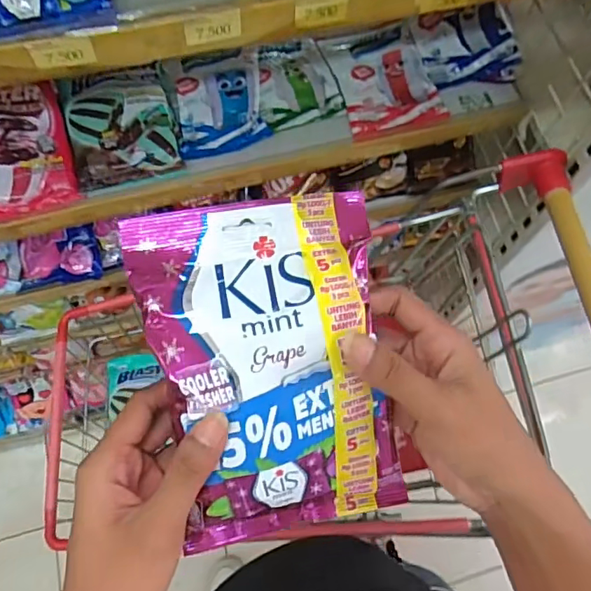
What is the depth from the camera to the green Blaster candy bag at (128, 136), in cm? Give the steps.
Edge pixels: (108, 72), (133, 182)
Real size across the line of sight ~ 14.9 cm
Size in pixels = sqrt((133 - 108)**2 + (182 - 72)**2) = 113 px
Focal length ~ 520 px
Distance = focal length * real size / size in pixels = 520 * 14.9 / 113 = 68.6 cm
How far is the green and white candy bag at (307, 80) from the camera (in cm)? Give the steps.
Edge pixels: (284, 42), (306, 124)
Real size across the line of sight ~ 12.1 cm
Size in pixels = sqrt((306 - 284)**2 + (124 - 42)**2) = 85 px
Distance = focal length * real size / size in pixels = 520 * 12.1 / 85 = 74.0 cm
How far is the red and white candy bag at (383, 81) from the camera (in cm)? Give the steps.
Edge pixels: (370, 30), (408, 127)
Real size across the line of sight ~ 15.0 cm
Size in pixels = sqrt((408 - 370)**2 + (127 - 30)**2) = 104 px
Distance = focal length * real size / size in pixels = 520 * 15.0 / 104 = 75.0 cm
